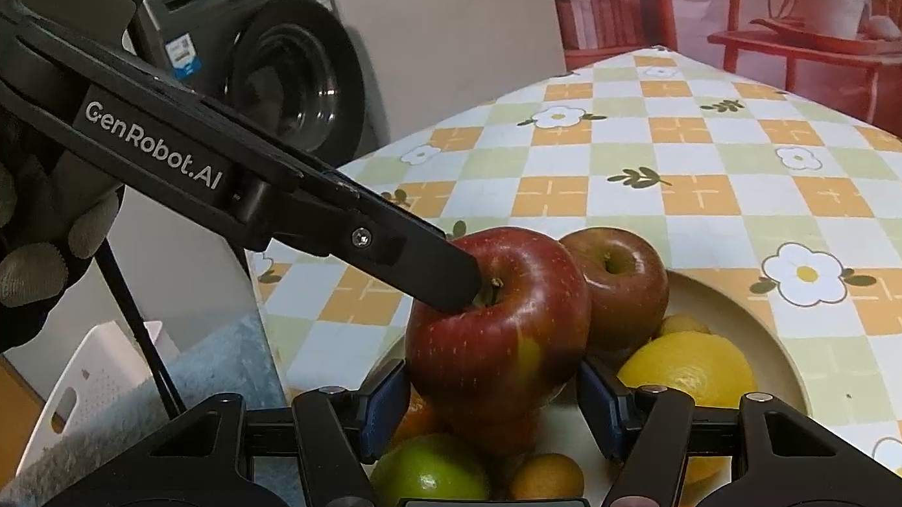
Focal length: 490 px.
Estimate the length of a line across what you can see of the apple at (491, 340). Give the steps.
True size ~ 6.1 cm
Edges: (442, 417), (557, 241)
Size in the image = sqrt((557 - 442)**2 + (417 - 241)**2) = 210 px
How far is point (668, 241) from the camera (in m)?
0.29
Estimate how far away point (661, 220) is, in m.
0.31
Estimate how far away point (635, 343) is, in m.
0.20
